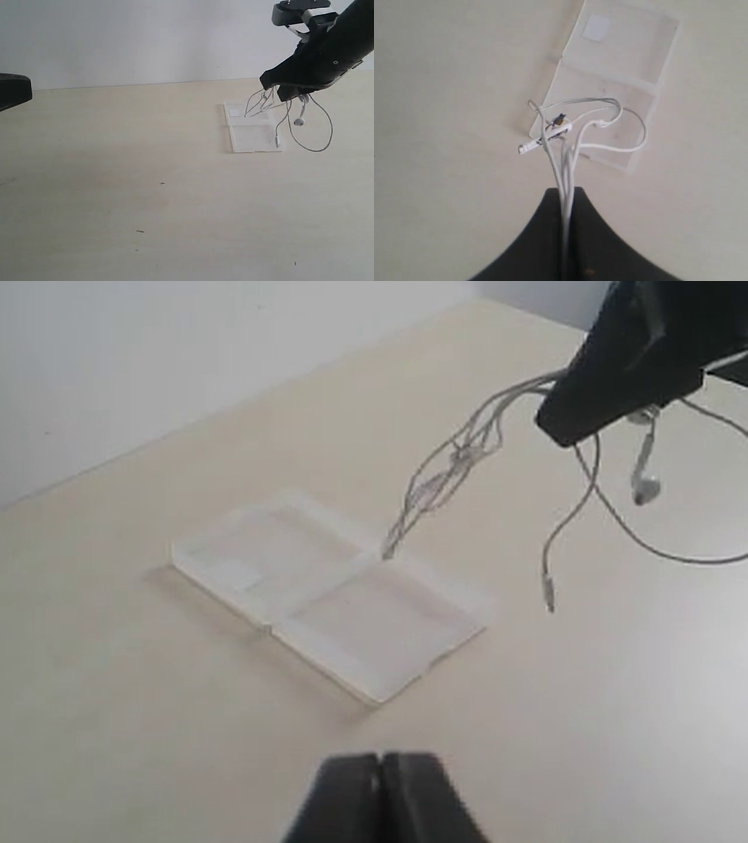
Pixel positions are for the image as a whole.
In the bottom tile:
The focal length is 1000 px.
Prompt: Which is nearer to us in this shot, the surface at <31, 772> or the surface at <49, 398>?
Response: The surface at <31, 772>.

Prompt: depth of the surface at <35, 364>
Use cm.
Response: 66.8 centimetres.

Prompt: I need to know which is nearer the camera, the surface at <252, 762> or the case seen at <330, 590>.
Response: The surface at <252, 762>.

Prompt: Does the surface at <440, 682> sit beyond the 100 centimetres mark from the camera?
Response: No.

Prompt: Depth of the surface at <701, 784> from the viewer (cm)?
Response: 53.4 centimetres.

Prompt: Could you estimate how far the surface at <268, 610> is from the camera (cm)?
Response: 62.4 centimetres.

